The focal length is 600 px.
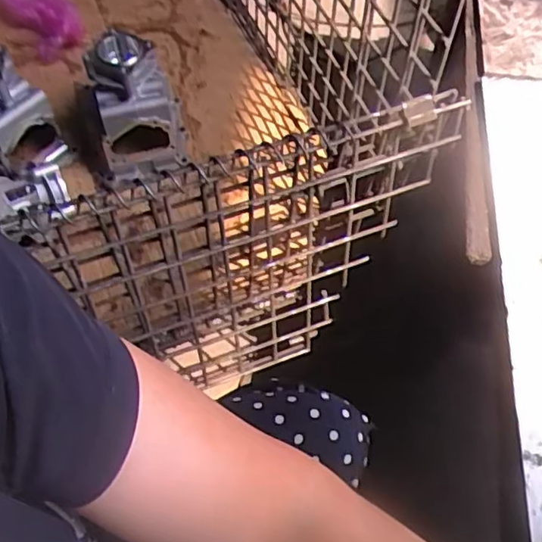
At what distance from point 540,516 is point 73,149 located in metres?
0.891

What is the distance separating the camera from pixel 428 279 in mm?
890

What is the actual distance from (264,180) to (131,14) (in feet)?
2.545

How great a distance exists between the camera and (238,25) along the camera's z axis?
1.226m

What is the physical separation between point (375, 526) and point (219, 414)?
108mm

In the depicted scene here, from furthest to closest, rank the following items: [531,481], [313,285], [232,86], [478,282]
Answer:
[232,86], [478,282], [313,285], [531,481]

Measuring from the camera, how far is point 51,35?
3.705ft

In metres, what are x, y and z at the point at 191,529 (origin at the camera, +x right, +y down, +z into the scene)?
(-0.038, 0.123, 0.285)

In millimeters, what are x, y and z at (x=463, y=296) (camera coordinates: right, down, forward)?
(292, 39, 912)

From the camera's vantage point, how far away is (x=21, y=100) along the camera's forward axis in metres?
0.927

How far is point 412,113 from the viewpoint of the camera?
25.75 inches

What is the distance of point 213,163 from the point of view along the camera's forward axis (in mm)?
598

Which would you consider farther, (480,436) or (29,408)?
(480,436)

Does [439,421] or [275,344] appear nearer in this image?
[275,344]

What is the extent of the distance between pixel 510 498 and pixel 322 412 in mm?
571

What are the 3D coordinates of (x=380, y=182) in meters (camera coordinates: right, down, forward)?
(0.134, -0.109, 0.740)

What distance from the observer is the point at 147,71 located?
0.966 m

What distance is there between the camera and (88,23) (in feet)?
4.096

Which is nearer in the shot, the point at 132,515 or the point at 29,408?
the point at 29,408

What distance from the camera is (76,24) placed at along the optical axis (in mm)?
1176

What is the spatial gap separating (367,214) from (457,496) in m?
0.512

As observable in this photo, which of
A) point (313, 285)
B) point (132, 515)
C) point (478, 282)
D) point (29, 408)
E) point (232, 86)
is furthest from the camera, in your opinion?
point (232, 86)

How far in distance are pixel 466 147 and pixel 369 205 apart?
0.132m
